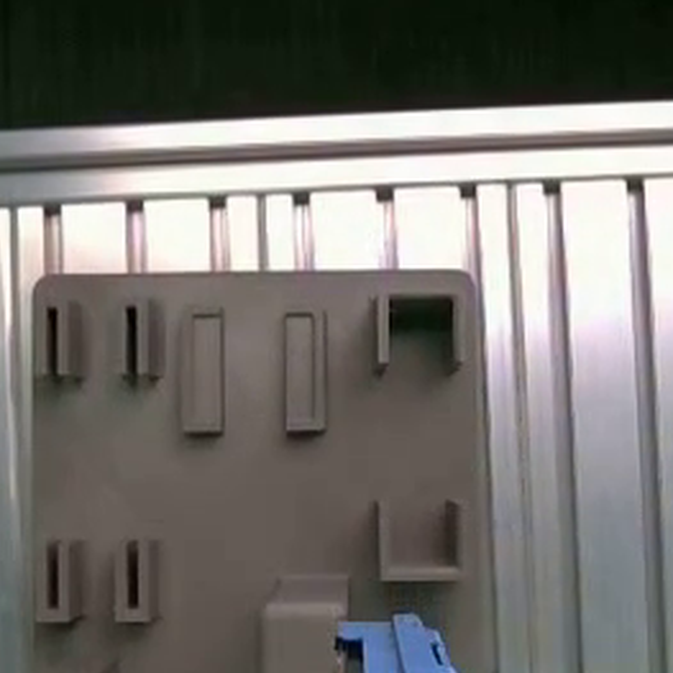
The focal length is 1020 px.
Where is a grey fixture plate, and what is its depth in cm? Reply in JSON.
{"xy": [259, 443], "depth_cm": 46.7}
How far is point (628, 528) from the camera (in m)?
0.479
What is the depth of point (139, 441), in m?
0.467
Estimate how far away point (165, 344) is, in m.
0.467
